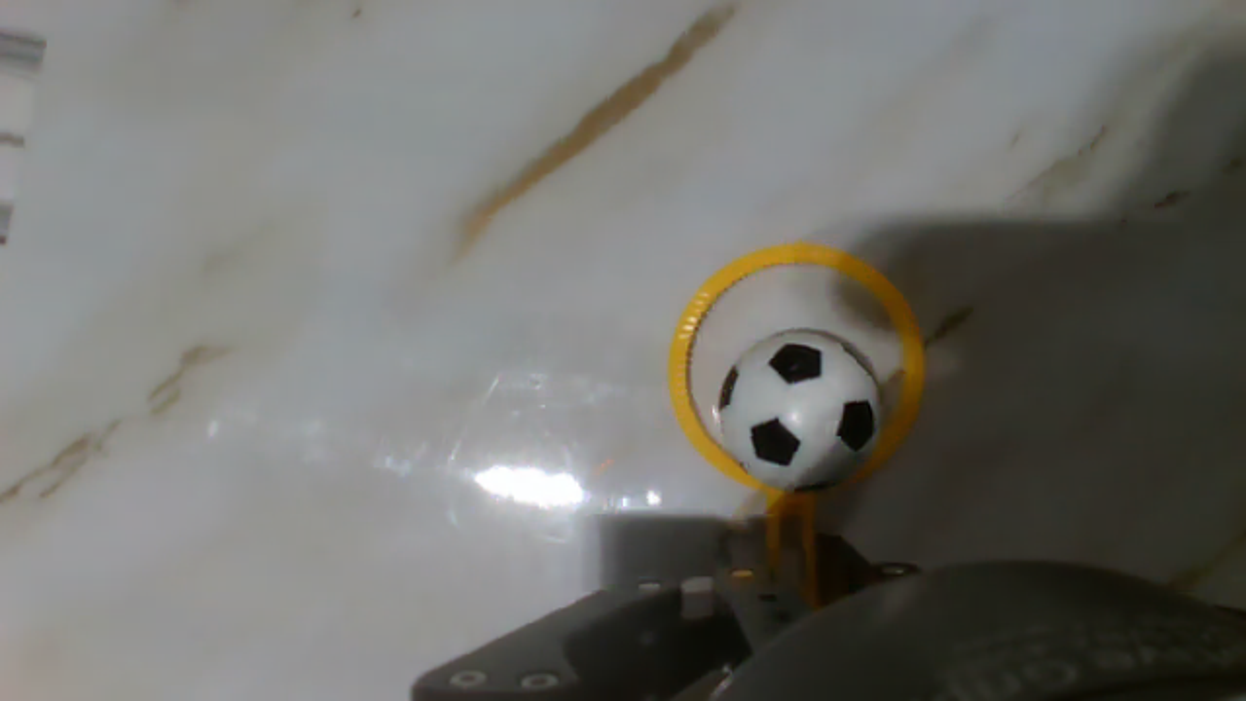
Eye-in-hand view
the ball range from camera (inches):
8
